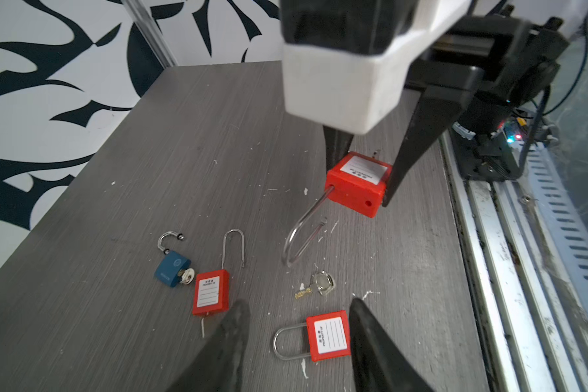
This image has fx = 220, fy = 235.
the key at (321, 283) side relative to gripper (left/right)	right
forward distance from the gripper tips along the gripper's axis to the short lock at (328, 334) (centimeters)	8.2
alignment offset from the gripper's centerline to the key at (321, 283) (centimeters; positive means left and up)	(-3.4, -13.9)
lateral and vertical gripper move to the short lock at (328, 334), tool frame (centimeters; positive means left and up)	(-3.5, -14.9)
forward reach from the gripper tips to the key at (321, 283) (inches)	5.4
